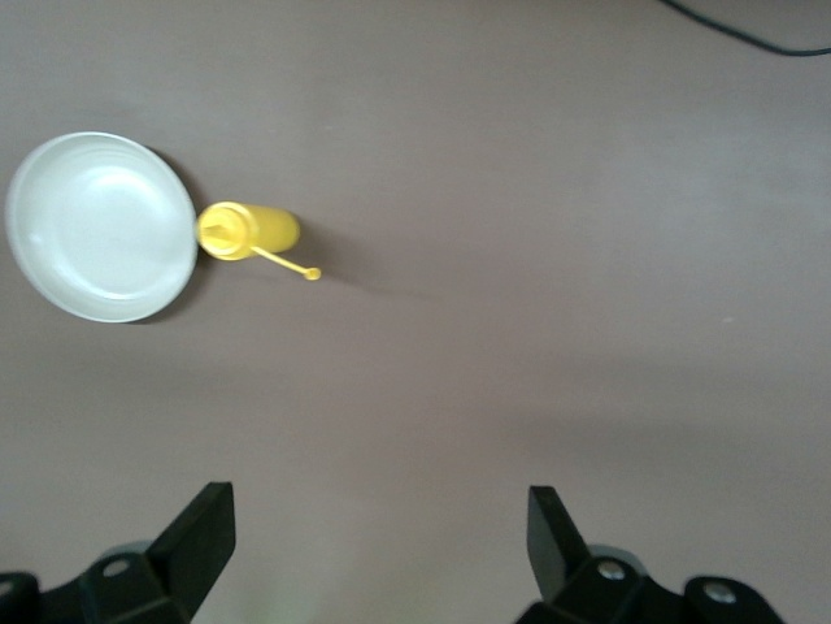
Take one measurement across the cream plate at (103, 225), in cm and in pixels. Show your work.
Physical size ≈ 19.9 cm
Edges: (101, 133), (101, 321)
Size in pixels = 321 - 133 = 188 px
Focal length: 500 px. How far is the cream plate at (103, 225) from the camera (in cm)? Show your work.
Distance = focal length × physical size / size in pixels = 500 × 19.9 / 188 = 52.9 cm
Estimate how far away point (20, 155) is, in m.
0.538
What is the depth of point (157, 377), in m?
0.581
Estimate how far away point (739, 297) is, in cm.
54.4
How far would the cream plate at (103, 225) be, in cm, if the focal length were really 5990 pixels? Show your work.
Distance = focal length × physical size / size in pixels = 5990 × 19.9 / 188 = 634.0 cm
